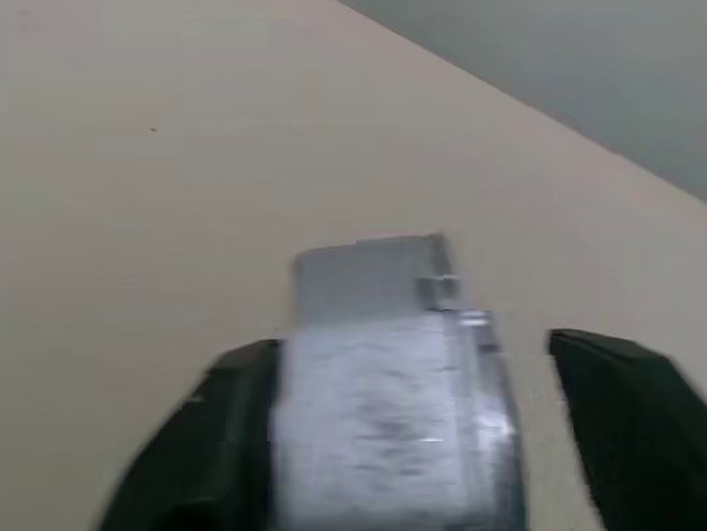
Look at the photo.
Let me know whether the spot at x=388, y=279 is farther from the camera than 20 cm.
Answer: no
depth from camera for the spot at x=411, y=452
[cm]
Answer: ~7.5 cm
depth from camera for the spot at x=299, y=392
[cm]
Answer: ~8.1 cm
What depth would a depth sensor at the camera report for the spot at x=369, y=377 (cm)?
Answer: ~8.2 cm
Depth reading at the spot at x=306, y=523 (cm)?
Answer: ~7.2 cm
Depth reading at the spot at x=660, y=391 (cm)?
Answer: ~7.3 cm
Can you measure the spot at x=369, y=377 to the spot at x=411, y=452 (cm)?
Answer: ~1.3 cm
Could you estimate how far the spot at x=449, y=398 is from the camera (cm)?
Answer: ~7.9 cm
